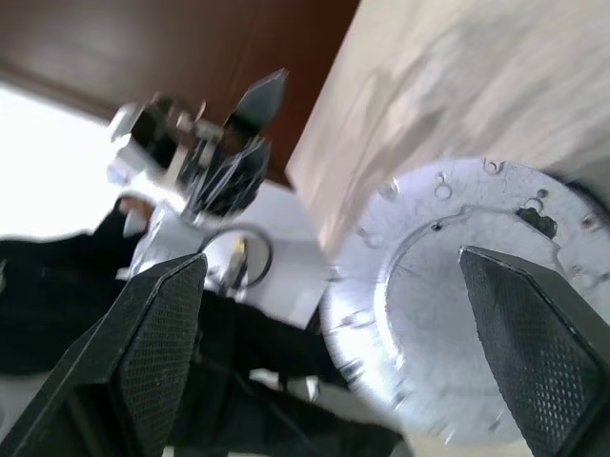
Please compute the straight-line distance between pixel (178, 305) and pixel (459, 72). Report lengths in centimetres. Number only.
28.7

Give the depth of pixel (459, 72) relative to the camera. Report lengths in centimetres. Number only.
28.7

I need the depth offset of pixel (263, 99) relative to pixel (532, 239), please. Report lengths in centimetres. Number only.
20.9

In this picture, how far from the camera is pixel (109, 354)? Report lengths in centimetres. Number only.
6.0

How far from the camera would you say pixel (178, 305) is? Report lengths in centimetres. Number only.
8.4

